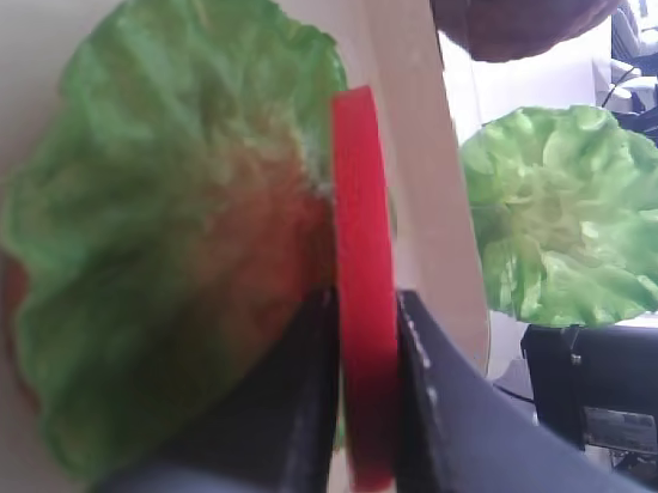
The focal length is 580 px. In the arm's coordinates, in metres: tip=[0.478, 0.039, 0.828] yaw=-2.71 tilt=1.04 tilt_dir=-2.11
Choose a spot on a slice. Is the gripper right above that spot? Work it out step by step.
Slice: at (361, 230)
Spot straight below the gripper: (265, 309)
Error right in the image ~ -0.029 m, ignoring height (the point only appears right of the landing spot because of the viewpoint)
Error up in the image ~ 0.016 m
Image right, in the arm's axes = (cos(yaw), sin(yaw)) = (cos(-2.71), sin(-2.71)) = (-0.908, -0.418)
Image up, in the arm's axes = (-sin(yaw), cos(yaw)) = (0.418, -0.908)
Move = error right * image right + error up * image up = -0.029 * (-0.908, -0.418) + 0.016 * (0.418, -0.908) = (0.033, -0.002) m
Goal = tip + move = (0.478, 0.039) + (0.033, -0.002) = (0.511, 0.037) m
Distance to move = sqrt(0.033**2 + (-0.002)**2) = 0.033 m
Lined up (within 0.02 m)? 0.033 >= 0.02, so no
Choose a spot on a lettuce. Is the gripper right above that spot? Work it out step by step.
Lettuce: at (157, 243)
Spot straight below the gripper: (265, 309)
Error right in the image ~ -0.031 m
Error up in the image ~ 0.014 m
Image right, in the arm's axes = (cos(yaw), sin(yaw)) = (cos(-2.71), sin(-2.71)) = (-0.908, -0.418)
Image up, in the arm's axes = (-sin(yaw), cos(yaw)) = (0.418, -0.908)
Move = error right * image right + error up * image up = -0.031 * (-0.908, -0.418) + 0.014 * (0.418, -0.908) = (0.034, 0.000) m
Goal = tip + move = (0.478, 0.039) + (0.034, 0.000) = (0.512, 0.039) m
Distance to move = sqrt(0.034**2 + 0.000**2) = 0.034 m
Lined up (within 0.02 m)? 0.034 >= 0.02, so no
